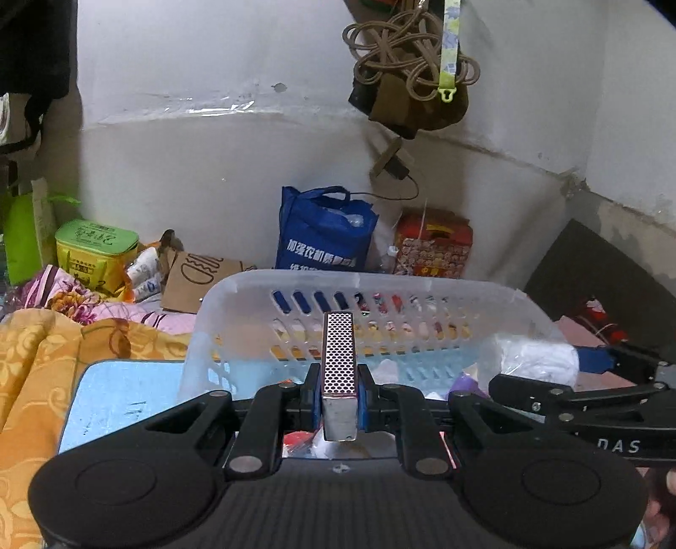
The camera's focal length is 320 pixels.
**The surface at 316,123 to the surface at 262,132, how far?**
148 millimetres

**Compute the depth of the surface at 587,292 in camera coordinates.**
865 millimetres

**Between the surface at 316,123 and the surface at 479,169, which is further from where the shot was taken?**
the surface at 479,169

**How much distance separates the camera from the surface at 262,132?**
743 millimetres

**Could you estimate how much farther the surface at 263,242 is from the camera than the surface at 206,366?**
770 millimetres

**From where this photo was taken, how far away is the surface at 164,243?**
839 millimetres

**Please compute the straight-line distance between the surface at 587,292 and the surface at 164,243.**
1427 millimetres

